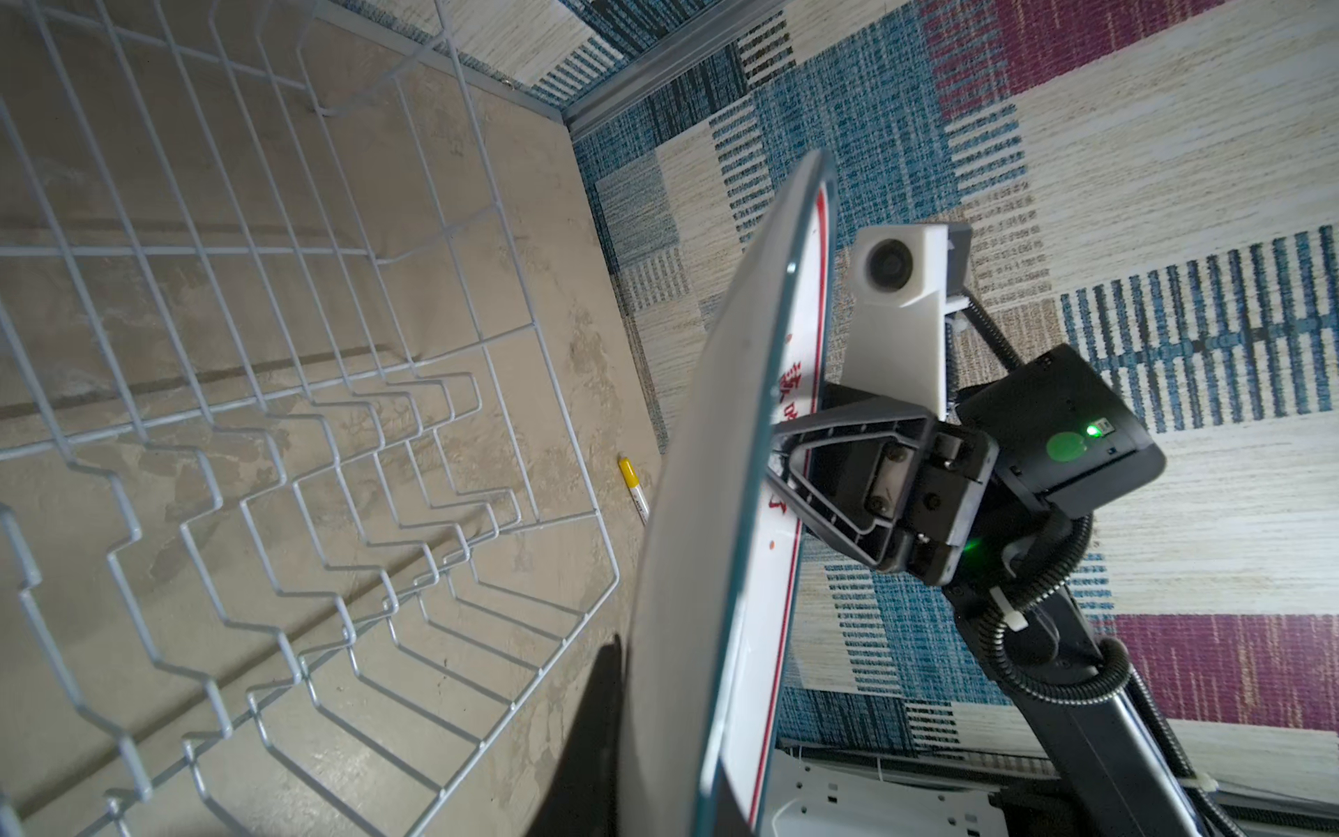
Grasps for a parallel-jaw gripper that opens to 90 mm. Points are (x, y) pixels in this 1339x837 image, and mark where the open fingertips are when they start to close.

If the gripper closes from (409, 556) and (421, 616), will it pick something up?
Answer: Yes

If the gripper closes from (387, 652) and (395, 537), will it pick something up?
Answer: Yes

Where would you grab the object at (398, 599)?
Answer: [[412, 541], [421, 608]]

